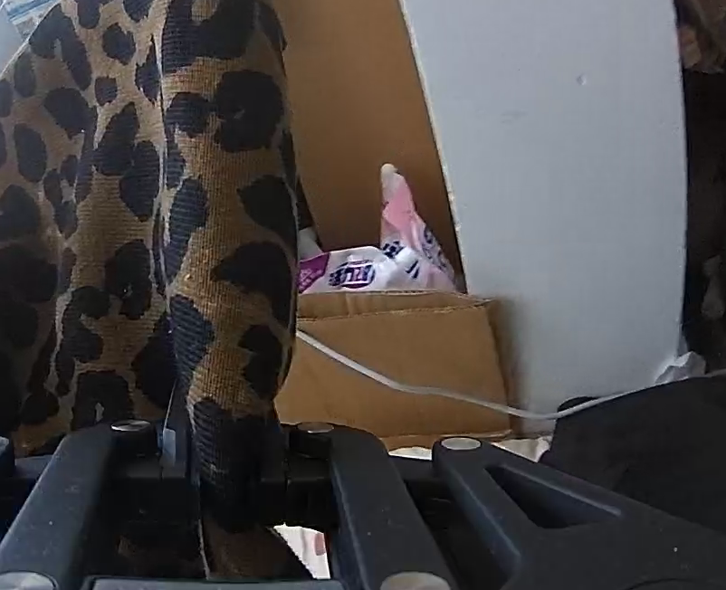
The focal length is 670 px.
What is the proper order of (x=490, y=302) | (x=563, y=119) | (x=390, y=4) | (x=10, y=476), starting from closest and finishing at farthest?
(x=10, y=476) → (x=563, y=119) → (x=490, y=302) → (x=390, y=4)

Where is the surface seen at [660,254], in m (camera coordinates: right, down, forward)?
(0.305, -0.035, 0.645)

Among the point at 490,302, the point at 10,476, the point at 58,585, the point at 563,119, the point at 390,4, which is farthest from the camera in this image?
the point at 390,4

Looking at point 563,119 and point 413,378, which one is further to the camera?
point 413,378

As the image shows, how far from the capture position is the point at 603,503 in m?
0.078

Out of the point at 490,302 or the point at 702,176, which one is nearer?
the point at 490,302

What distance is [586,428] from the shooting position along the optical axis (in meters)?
0.714

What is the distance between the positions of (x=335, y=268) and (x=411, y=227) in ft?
0.363

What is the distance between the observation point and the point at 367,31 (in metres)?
0.832

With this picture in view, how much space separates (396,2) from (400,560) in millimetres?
833

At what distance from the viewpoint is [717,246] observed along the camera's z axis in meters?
0.863

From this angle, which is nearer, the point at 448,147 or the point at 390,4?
the point at 448,147

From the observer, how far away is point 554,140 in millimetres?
587

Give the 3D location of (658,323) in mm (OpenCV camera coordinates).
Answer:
(325, 36, 694)

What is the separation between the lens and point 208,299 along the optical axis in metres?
0.091

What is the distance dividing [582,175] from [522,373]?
0.800 ft

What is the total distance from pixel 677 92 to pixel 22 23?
0.683 metres

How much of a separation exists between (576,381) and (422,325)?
20.3 cm

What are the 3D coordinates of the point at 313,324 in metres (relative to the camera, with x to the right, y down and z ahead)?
(-0.053, 0.032, 0.731)

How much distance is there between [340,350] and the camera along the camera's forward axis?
745 mm

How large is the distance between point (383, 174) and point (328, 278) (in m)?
0.203

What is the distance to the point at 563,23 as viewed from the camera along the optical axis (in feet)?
1.710

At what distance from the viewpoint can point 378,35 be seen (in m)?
0.832
